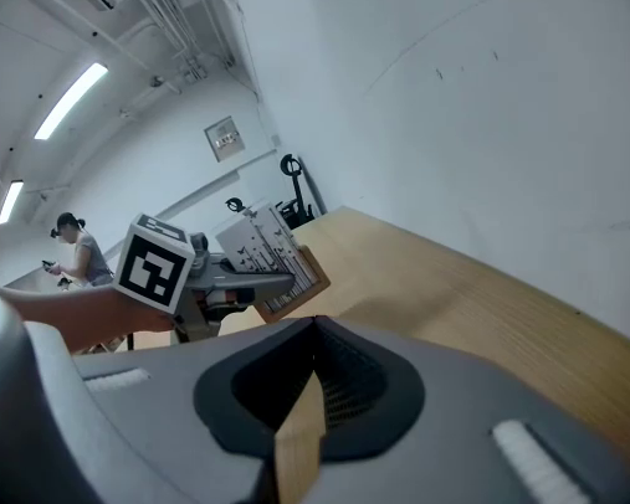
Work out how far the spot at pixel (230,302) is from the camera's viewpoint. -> around 0.18 meters
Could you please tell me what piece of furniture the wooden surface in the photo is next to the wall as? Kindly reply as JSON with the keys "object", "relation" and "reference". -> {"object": "table", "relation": "next to", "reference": "wall"}
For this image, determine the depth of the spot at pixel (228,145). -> around 2.19 meters
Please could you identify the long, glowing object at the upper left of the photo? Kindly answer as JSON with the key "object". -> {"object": "ceiling light"}
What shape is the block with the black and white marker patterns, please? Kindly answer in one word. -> Cube
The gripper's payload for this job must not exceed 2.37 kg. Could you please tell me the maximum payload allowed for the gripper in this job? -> The maximum payload allowed for the gripper is 2.37 kg.
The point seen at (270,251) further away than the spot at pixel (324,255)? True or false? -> false
